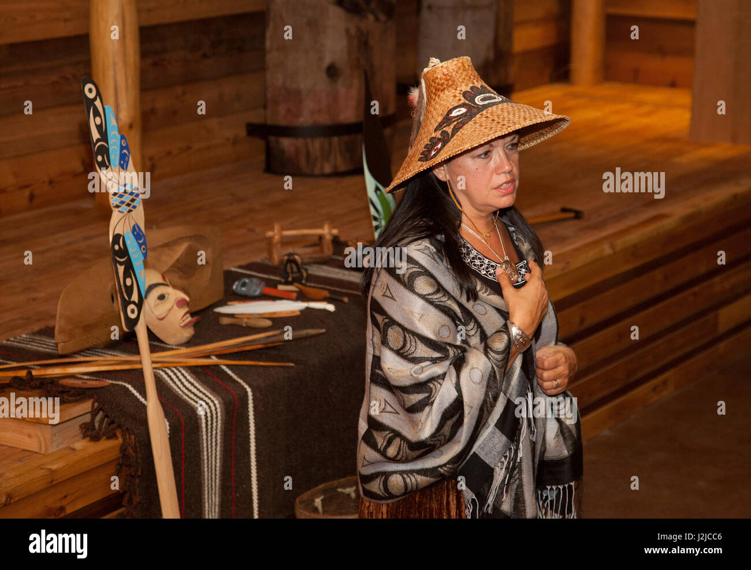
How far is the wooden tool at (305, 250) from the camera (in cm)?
388.1
